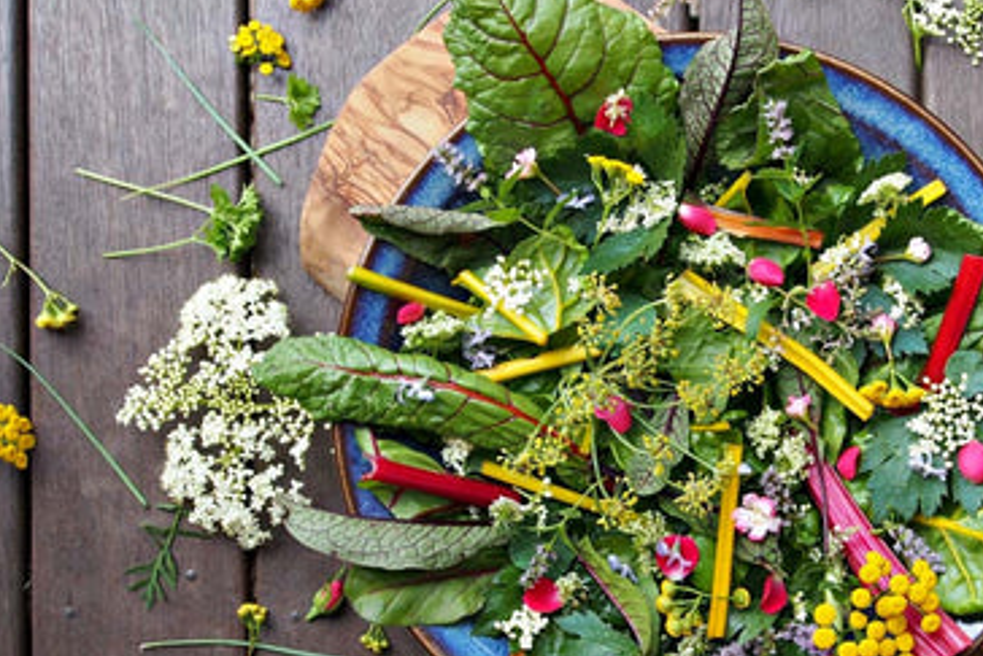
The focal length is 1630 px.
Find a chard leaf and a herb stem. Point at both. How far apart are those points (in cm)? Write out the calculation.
Chard leaf: at (390, 390), depth: about 61.7 cm
Herb stem: at (287, 651), depth: about 71.3 cm
Offset across the image: about 12.9 cm
Depth offset = 71.3 - 61.7 = 9.6 cm
Total distance = sqrt(offset across the image^2 + depth offset^2) = sqrt(12.9^2 + 9.6^2) = 16.1 cm
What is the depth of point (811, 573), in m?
0.634
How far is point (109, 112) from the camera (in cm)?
71.7
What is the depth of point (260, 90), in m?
0.712
